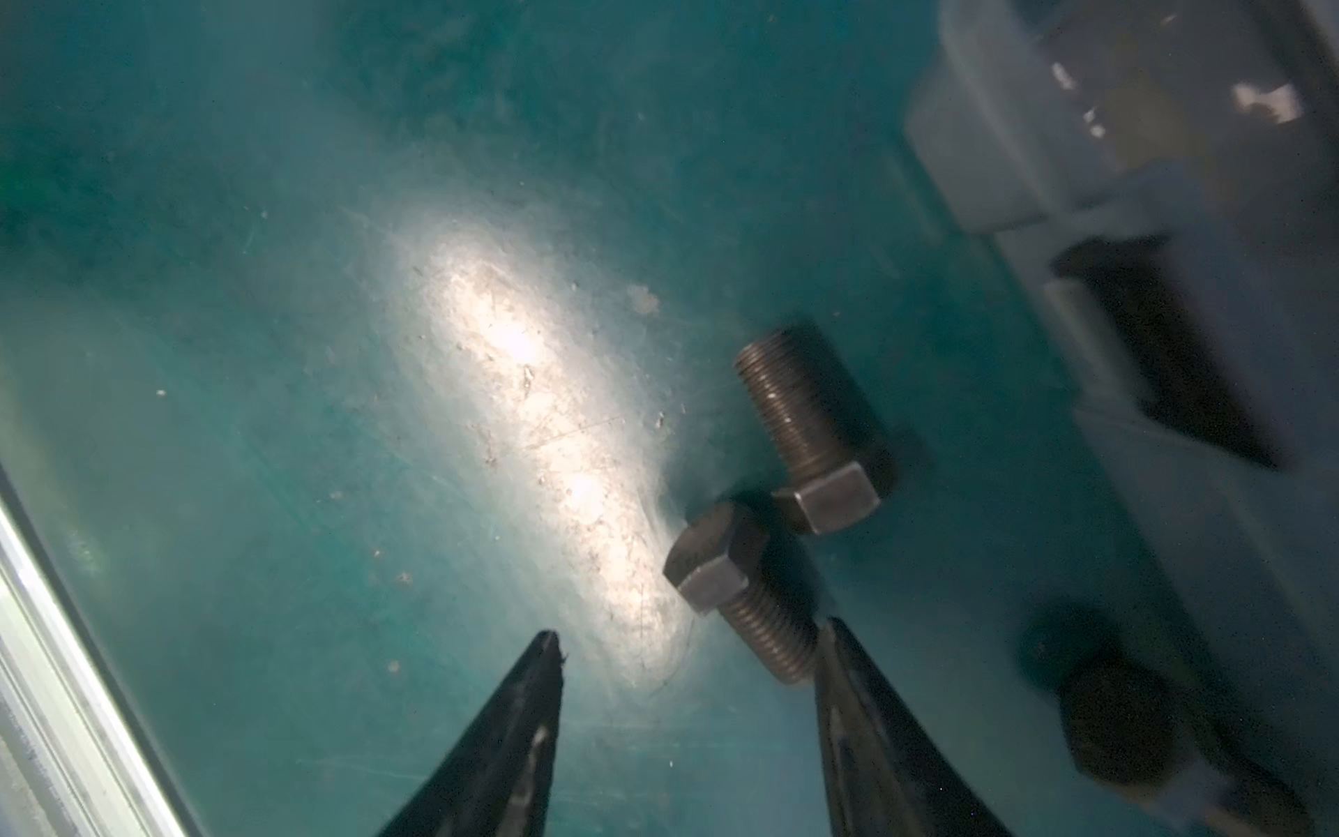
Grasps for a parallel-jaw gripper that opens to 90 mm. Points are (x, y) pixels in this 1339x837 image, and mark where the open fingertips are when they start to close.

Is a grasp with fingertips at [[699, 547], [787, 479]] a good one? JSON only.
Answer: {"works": false, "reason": "finger_hits_object"}

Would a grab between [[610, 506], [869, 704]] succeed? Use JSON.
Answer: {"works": true}

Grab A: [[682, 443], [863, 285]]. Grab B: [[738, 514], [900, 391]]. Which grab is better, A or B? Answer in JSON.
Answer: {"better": "A", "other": "blocked"}

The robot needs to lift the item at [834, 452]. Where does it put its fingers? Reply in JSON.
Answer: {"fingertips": [[681, 317], [916, 541]]}

